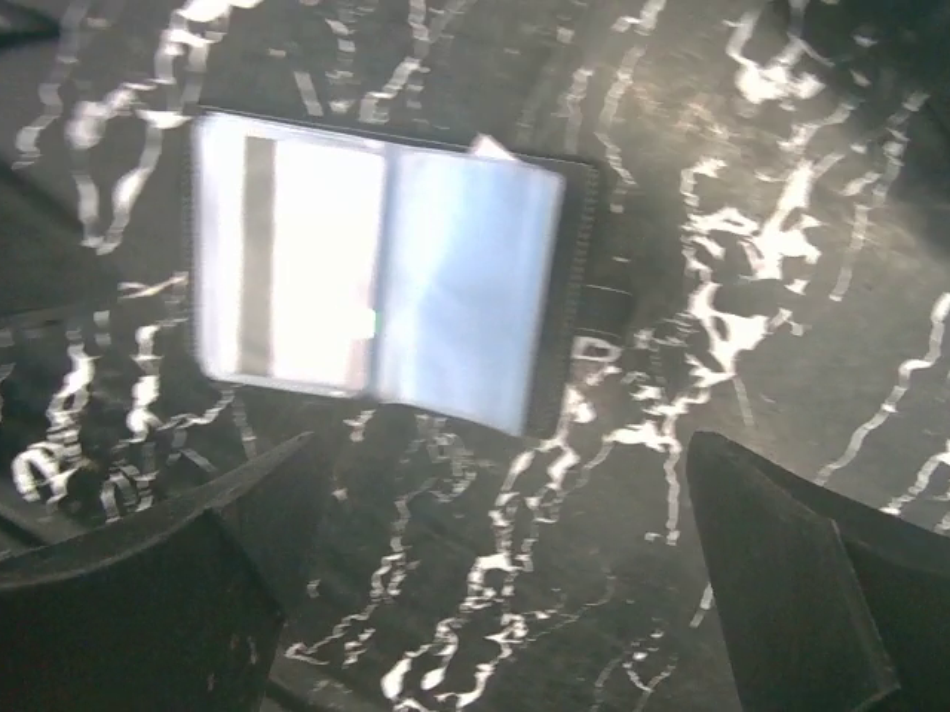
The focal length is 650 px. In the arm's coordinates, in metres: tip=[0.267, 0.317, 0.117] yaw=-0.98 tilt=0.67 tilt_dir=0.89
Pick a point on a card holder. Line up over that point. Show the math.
Card holder: pixel (530, 377)
Going straight down, the gripper lands at: (567, 352)
Gap right in the picture ≈ -0.012 m
Gap up in the picture ≈ -0.007 m
Picture right, in the arm's axes = (cos(yaw), sin(yaw)) = (cos(-0.98), sin(-0.98)) = (0.557, -0.830)
Picture up, in the arm's axes = (-sin(yaw), cos(yaw)) = (0.830, 0.557)
Move = gap right · picture right + gap up · picture up = -0.012 · (0.557, -0.830) + (-0.007) · (0.830, 0.557) = (-0.012, 0.006) m
New position = tip + move = (0.267, 0.317) + (-0.012, 0.006) = (0.255, 0.323) m
Distance to move = √((-0.012)² + 0.006²) = 0.013 m
Lined up to begin with (within 0.02 m)? 0.013 < 0.02, so yes
